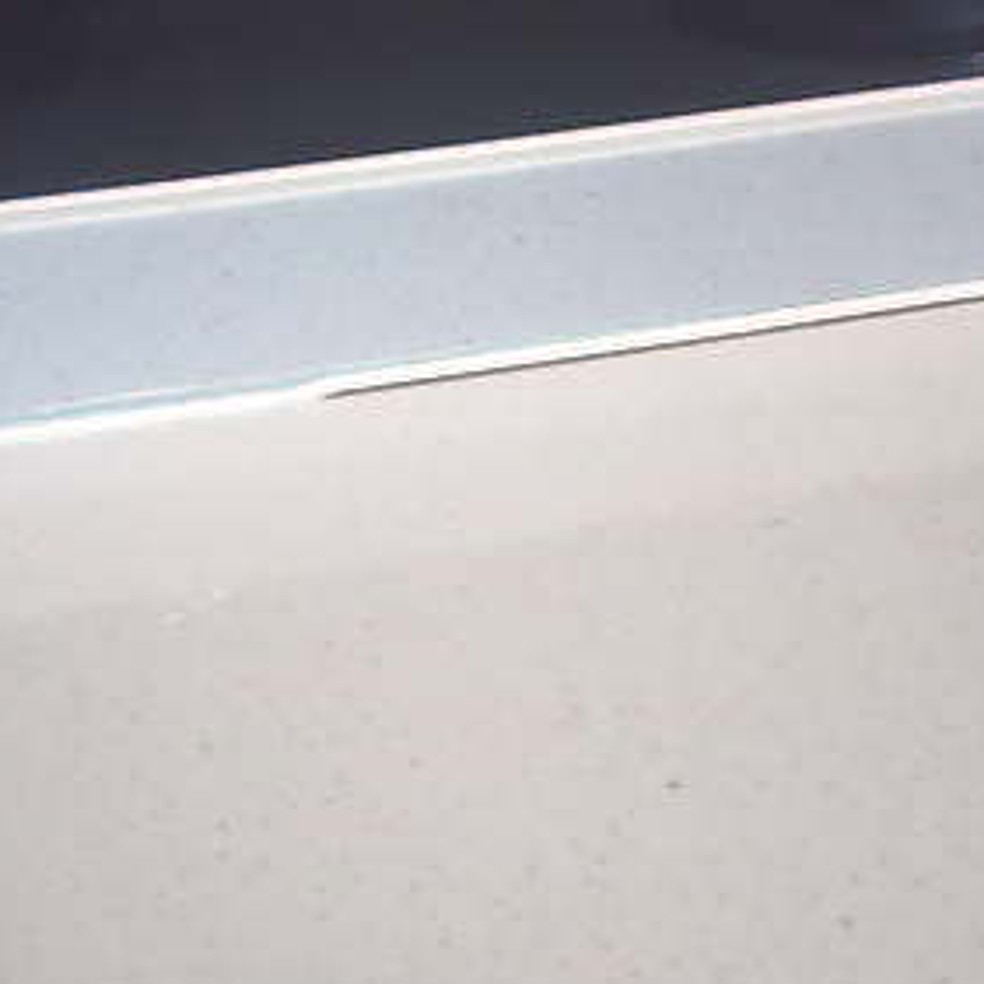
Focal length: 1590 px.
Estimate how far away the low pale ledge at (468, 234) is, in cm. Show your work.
Real span: about 5.1 cm
Endpoints: (458, 155), (484, 353)
Apparent span = sqrt((484 - 458)^2 + (353 - 155)^2) = 200 px
Distance = focal length * real span / apparent span = 1590 * 5.1 / 200 = 40.5 cm
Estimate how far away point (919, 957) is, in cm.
23.2
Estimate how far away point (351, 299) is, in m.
0.415
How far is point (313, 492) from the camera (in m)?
0.379
